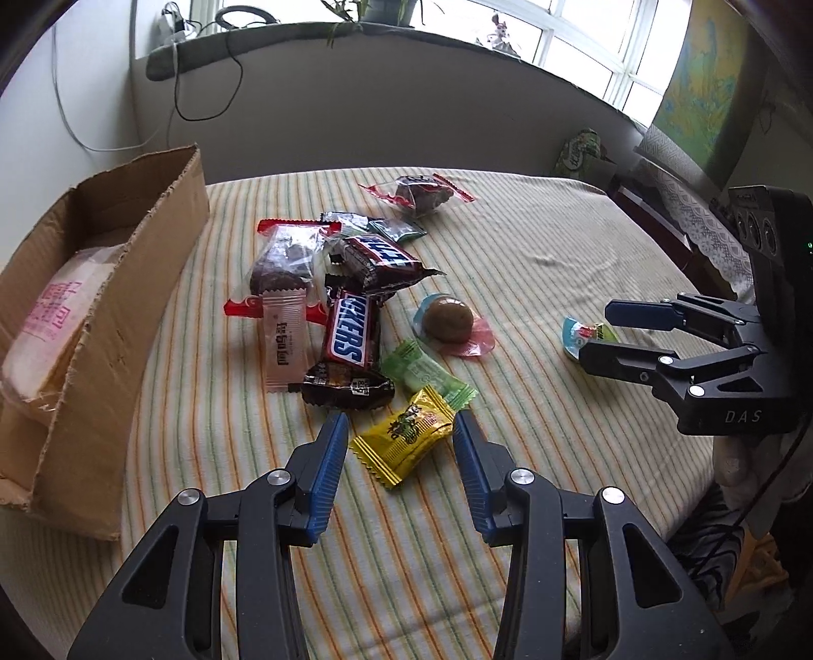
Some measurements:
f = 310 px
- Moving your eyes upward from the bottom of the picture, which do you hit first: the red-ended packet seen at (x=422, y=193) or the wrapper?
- the wrapper
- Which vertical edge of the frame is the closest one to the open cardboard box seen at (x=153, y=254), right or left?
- left
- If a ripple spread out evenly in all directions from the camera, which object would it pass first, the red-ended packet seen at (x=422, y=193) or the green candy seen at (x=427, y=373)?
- the green candy
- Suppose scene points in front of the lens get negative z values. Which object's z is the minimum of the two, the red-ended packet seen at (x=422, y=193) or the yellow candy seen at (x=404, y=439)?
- the red-ended packet
